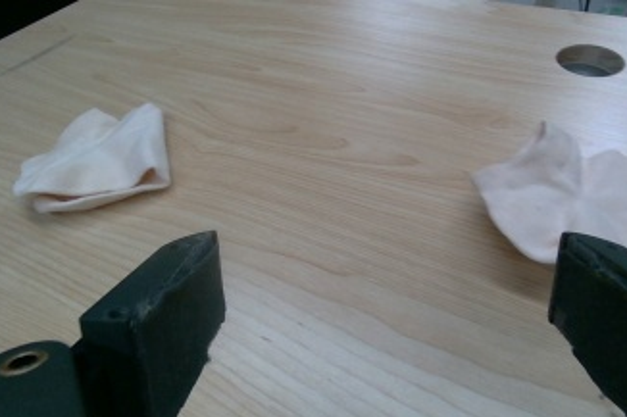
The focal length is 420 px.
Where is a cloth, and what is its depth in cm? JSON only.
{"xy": [106, 164], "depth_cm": 28.0}
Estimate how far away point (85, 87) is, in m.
0.36
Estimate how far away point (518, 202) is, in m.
0.20
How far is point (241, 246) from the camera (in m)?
0.23
